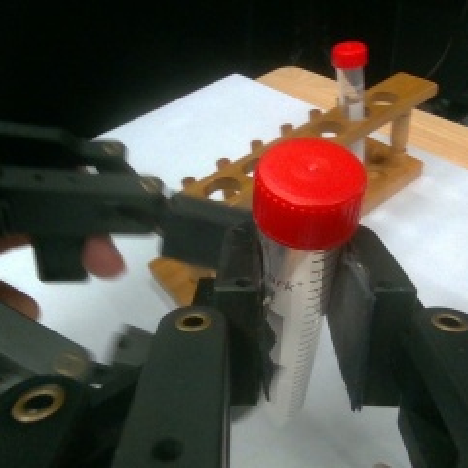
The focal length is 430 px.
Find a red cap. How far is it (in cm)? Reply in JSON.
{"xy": [311, 180], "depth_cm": 6.8}
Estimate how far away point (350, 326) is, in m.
0.08
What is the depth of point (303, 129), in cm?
29.3
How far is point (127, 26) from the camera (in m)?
1.07
